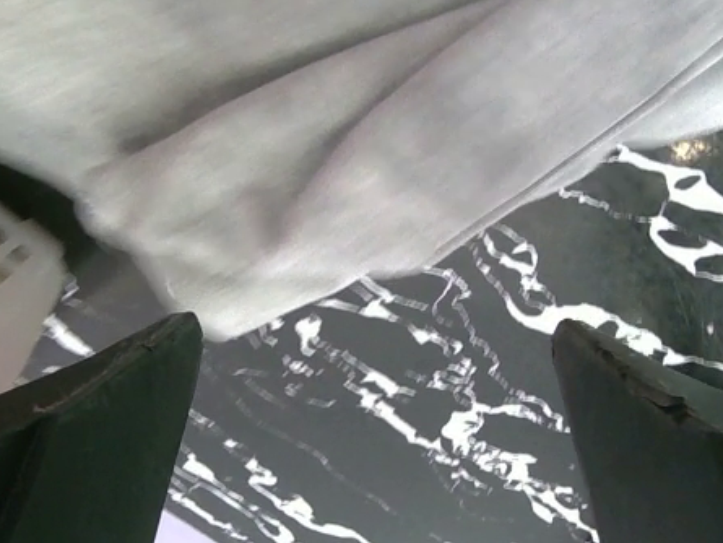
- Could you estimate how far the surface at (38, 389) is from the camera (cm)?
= 9.8
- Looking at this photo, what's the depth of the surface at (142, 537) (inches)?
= 4.7
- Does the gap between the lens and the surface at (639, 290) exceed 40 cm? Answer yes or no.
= No.
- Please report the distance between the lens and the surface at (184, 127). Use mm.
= 204
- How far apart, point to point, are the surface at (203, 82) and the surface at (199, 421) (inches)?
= 7.8
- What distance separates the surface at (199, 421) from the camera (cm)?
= 33.4
